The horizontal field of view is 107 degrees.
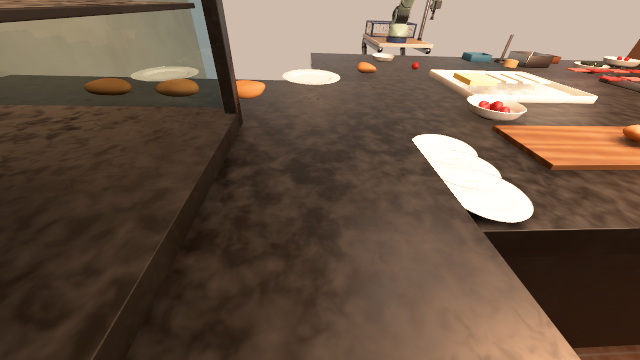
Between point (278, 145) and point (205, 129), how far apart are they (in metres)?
0.188

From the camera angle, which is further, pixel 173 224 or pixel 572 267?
pixel 572 267

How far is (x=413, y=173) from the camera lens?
57.1cm

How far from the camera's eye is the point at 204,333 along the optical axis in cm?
28.6

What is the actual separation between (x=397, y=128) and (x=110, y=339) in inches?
30.72

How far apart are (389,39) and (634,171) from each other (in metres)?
1.810

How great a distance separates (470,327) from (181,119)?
0.759 meters

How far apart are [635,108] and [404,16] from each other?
1487 millimetres

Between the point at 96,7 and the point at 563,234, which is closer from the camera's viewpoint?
the point at 96,7

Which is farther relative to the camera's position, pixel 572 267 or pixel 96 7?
pixel 572 267

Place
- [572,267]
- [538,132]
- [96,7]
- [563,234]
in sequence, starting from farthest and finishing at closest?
[538,132]
[572,267]
[563,234]
[96,7]

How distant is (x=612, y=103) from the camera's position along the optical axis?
3.710 ft

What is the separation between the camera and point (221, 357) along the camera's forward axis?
26.7 centimetres

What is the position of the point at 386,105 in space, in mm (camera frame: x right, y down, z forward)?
(281, -314, 1004)

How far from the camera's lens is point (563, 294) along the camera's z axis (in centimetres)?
72.6

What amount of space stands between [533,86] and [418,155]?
4.004ft

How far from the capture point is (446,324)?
30.3cm

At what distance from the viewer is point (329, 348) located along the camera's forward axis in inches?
10.93

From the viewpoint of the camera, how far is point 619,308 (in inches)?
31.95

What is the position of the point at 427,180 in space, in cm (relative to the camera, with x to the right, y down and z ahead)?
(24.9, 0.1, 55.0)

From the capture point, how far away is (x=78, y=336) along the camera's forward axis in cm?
23.6

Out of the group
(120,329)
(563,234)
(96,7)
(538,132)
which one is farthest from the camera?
(538,132)

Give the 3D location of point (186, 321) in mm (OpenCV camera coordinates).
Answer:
(-166, 176, 295)
